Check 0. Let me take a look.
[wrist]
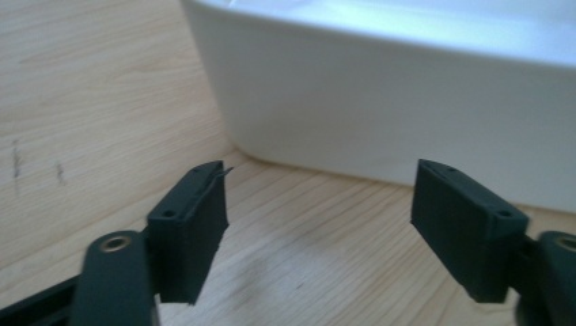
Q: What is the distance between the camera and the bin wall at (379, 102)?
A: The camera sees the bin wall at (379, 102) at a depth of 12 centimetres.
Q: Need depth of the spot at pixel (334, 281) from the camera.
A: The camera sees the spot at pixel (334, 281) at a depth of 14 centimetres.
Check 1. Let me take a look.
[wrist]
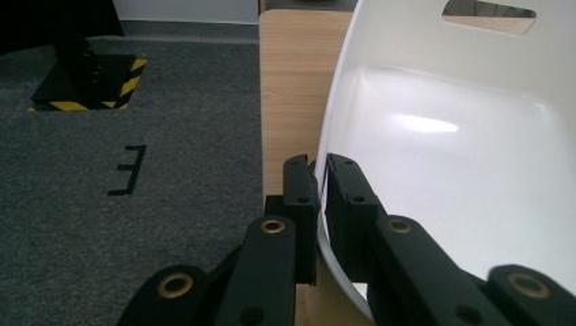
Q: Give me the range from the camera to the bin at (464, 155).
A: The bin at (464, 155) is at a depth of 24 centimetres.
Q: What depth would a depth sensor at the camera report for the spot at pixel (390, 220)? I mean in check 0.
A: From the lens, the spot at pixel (390, 220) is about 15 centimetres away.
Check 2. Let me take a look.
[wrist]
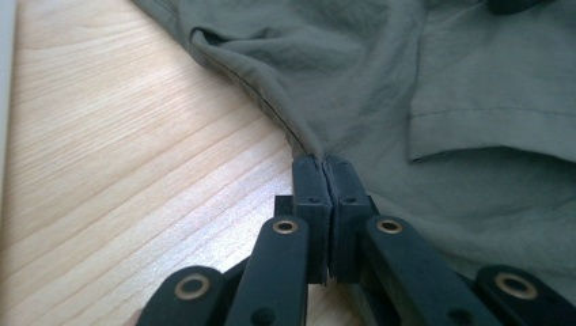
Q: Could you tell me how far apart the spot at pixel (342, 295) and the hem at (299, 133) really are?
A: Measured in 3D, the distance from the spot at pixel (342, 295) to the hem at (299, 133) is 6 centimetres.
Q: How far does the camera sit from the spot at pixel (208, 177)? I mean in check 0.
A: The spot at pixel (208, 177) appears at a camera distance of 9 centimetres.
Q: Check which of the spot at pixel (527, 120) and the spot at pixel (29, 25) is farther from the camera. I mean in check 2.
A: Checking the spot at pixel (527, 120) against the spot at pixel (29, 25), the farther from the camera turns out to be the spot at pixel (29, 25).
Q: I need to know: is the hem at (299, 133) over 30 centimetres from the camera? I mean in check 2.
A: Nope
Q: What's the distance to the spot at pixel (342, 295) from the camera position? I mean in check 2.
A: The distance between the lens and the spot at pixel (342, 295) is 10 centimetres.
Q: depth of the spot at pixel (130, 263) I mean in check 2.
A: Seen from the camera, the spot at pixel (130, 263) lies at a depth of 11 centimetres.
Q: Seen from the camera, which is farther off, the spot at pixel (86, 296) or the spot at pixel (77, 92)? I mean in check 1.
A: Ranking the spot at pixel (86, 296) and the spot at pixel (77, 92) by depth, the farther comes out as the spot at pixel (77, 92).
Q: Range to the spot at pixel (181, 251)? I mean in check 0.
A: The distance from the camera to the spot at pixel (181, 251) comes out to 7 centimetres.
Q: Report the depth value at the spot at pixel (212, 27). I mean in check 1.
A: The spot at pixel (212, 27) has a depth from the camera of 142 centimetres.
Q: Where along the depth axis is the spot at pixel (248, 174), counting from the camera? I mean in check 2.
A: Measured from the camera, the spot at pixel (248, 174) is 12 centimetres away.
